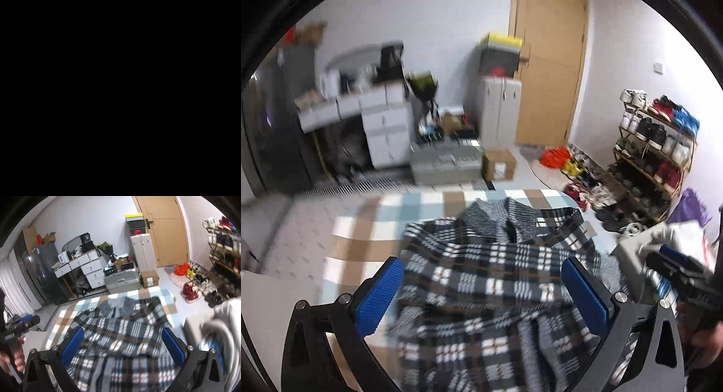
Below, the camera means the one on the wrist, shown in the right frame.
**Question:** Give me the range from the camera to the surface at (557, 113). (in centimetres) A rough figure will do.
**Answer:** 165 centimetres

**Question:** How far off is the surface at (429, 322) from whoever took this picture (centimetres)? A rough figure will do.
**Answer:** 26 centimetres

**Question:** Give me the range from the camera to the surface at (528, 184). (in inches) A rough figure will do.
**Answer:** 56 inches

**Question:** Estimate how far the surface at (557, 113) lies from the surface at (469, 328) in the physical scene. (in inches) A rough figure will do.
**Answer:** 78 inches

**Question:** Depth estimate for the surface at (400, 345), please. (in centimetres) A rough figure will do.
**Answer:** 22 centimetres

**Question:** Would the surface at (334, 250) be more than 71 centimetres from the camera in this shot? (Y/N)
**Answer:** N

